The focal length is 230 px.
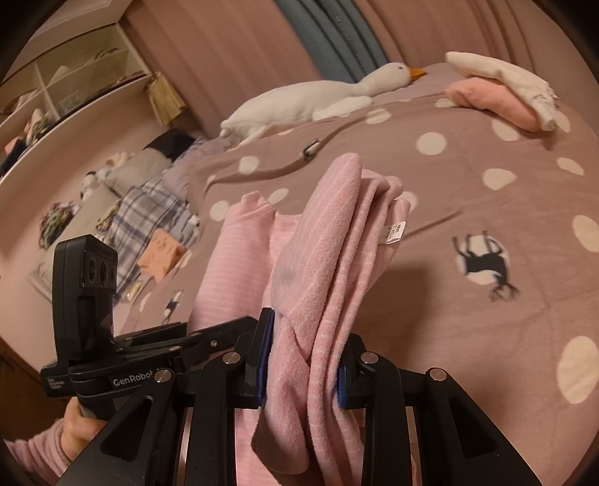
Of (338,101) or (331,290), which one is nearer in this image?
(331,290)

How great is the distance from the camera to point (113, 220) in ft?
2.718

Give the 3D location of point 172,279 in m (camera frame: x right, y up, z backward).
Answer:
(-0.359, -0.063, -0.582)

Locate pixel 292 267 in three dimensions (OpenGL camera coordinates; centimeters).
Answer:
(-0.3, -0.5, -10.6)

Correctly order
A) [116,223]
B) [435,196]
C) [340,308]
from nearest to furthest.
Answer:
[340,308] < [435,196] < [116,223]

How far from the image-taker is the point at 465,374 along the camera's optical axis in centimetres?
14.2

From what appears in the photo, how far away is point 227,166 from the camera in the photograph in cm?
70.0

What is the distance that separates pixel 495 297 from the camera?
0.554 feet

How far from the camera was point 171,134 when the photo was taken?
1355 mm

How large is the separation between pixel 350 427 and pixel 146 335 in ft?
0.581

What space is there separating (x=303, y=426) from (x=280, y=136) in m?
0.741

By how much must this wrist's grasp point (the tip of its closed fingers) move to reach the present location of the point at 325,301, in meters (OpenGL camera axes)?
(0.010, 0.018, 0.036)

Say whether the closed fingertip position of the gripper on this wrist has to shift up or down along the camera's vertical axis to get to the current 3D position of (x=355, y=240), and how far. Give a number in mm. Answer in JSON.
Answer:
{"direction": "up", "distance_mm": 44}

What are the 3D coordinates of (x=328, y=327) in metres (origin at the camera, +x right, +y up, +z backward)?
(0.012, -0.027, -0.086)

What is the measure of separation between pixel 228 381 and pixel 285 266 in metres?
0.061

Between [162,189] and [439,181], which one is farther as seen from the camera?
[162,189]

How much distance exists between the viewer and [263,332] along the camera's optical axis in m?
0.096

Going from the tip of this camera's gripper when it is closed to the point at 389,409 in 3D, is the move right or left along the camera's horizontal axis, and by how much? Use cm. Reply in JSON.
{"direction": "right", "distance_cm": 2.6}

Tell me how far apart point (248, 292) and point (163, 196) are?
1130 mm

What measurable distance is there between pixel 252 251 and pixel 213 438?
155 mm

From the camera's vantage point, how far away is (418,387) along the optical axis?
0.066m

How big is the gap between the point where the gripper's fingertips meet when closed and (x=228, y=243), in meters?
0.101

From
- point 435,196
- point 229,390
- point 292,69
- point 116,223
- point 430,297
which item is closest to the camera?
point 229,390

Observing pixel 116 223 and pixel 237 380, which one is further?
pixel 116 223

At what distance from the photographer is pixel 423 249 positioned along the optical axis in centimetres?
25.7

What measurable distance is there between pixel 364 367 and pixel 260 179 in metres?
0.649

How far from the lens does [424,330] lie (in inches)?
7.67
